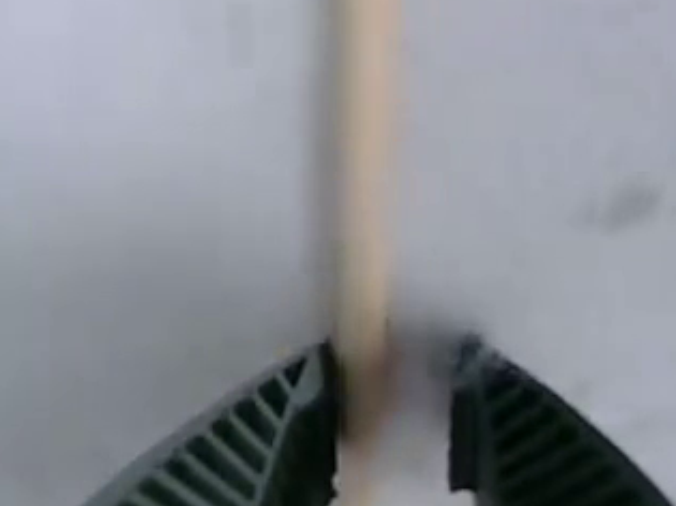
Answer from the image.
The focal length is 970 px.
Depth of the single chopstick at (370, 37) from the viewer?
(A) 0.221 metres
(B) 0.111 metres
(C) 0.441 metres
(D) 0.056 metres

(B)

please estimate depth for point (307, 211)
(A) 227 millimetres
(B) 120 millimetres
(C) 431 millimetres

(B)

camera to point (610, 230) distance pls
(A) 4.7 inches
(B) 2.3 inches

(A)

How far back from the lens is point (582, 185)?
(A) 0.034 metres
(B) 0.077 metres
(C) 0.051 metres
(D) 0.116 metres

(D)

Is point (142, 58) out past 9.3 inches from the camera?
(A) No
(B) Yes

(A)

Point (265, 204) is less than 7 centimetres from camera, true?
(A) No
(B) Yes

(A)

